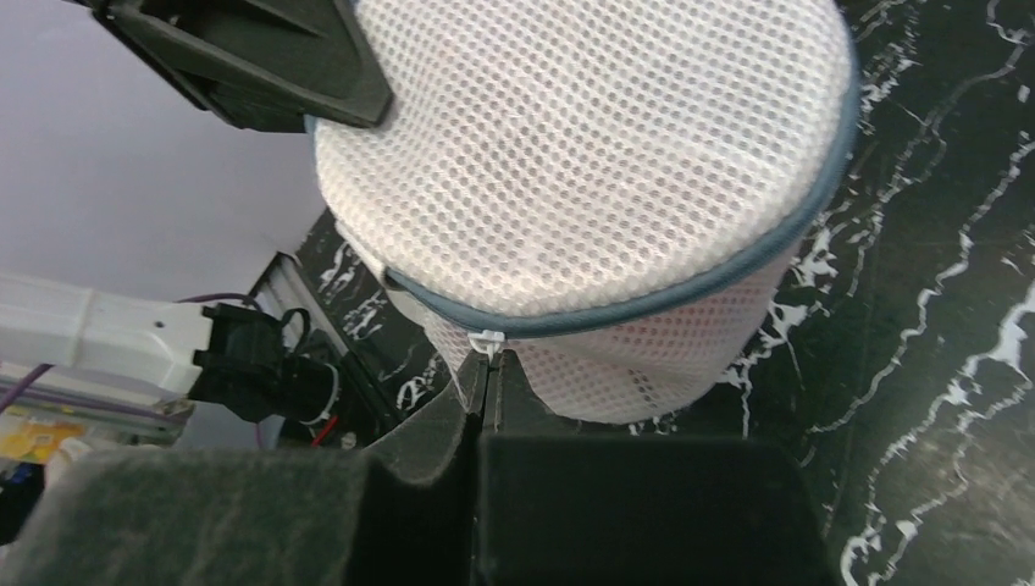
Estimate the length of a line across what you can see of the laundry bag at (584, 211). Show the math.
True size ≈ 13.3 cm
Edges: (332, 211), (818, 211)
Apparent size = 818 − 332 = 486 px
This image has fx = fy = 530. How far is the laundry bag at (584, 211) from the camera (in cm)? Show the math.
Distance = focal length × true size ÷ apparent size = 530 × 13.3 ÷ 486 = 14.5 cm
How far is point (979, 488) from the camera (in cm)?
23.8
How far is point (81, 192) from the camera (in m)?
0.60
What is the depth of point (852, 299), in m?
0.30
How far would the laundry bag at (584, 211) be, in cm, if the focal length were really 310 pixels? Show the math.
Distance = focal length × true size ÷ apparent size = 310 × 13.3 ÷ 486 = 8.5 cm
